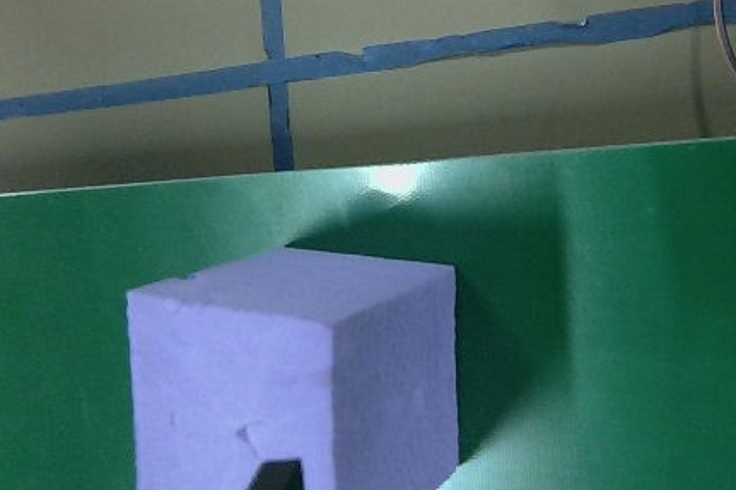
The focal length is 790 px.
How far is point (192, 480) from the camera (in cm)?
19.7
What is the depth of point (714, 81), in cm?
25.9
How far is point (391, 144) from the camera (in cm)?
30.7
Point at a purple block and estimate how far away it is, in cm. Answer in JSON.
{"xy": [287, 352], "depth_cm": 18.1}
